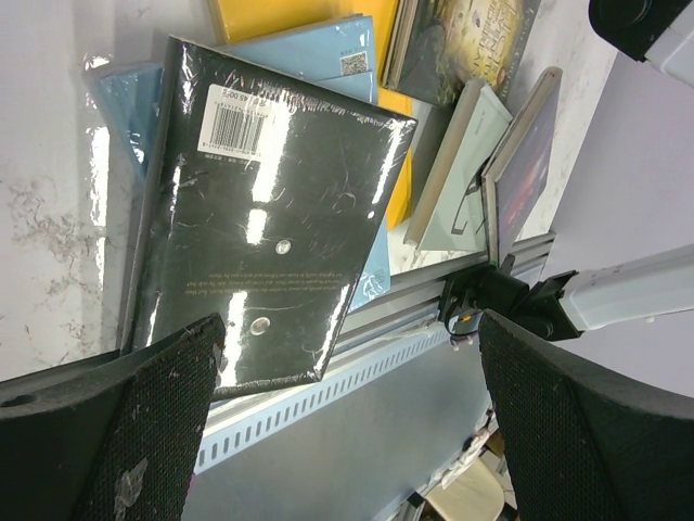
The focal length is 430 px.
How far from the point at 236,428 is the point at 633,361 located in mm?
757

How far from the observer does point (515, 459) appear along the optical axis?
0.112 metres

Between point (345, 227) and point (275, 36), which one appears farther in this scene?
point (345, 227)

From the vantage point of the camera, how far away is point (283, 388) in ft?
1.073

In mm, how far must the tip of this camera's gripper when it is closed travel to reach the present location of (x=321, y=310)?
160

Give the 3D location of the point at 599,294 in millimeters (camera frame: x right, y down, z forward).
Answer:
(273, 36, 468)

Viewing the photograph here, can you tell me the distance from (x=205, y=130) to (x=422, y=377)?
508 mm

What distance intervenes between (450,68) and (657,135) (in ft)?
1.839

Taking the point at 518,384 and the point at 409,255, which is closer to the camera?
the point at 518,384

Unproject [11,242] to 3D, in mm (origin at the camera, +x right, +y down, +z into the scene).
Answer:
(-158, -9, 195)

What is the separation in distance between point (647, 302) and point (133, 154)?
1.580 ft

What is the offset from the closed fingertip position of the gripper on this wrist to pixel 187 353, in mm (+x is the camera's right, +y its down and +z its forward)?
(-43, 6, -35)

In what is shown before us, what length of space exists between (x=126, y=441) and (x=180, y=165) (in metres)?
0.146

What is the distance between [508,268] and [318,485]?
422 mm

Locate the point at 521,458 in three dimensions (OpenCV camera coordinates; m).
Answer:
(0.043, 0.051, 0.108)

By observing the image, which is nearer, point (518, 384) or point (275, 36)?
point (518, 384)

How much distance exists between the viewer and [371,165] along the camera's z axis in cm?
26.8

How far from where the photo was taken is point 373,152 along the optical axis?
263 millimetres

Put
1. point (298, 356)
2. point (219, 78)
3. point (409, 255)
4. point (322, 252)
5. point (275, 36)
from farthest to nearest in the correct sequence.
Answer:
point (409, 255)
point (298, 356)
point (322, 252)
point (275, 36)
point (219, 78)

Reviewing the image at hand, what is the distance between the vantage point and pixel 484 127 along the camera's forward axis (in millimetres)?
382

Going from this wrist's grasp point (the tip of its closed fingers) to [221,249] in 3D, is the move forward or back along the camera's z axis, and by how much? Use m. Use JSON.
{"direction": "forward", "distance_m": 0.085}

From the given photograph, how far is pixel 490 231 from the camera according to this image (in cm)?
51.6

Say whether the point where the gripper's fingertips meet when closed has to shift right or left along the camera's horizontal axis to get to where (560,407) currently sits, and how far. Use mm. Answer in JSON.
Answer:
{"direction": "right", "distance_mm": 44}

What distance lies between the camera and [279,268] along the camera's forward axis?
265 mm

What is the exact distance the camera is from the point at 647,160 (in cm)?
71.0

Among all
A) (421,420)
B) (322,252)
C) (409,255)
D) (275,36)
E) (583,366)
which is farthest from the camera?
(421,420)

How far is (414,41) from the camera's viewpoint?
0.287 m
